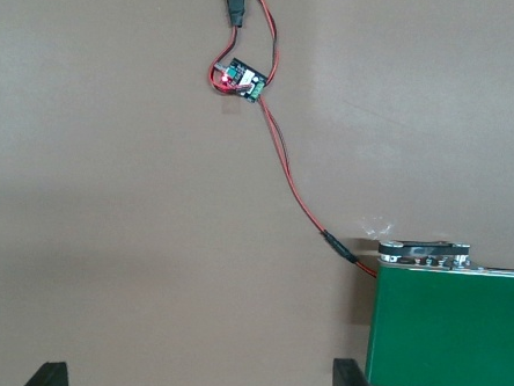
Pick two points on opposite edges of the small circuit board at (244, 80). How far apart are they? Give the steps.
Actual size ≈ 4.9 cm
Opposite edges: (226, 69), (260, 91)
Size in pixels = √((260 − 226)² + (91 − 69)²) = 40 px
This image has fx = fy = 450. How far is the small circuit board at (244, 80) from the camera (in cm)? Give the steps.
Distance from the camera = focal length × actual size / size in pixels = 450 × 4.9 / 40 = 55.1 cm
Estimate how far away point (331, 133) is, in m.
0.57
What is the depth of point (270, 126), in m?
0.56
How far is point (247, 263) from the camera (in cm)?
58.7
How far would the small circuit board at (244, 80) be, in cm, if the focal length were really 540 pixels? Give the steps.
Distance from the camera = focal length × actual size / size in pixels = 540 × 4.9 / 40 = 66.2 cm
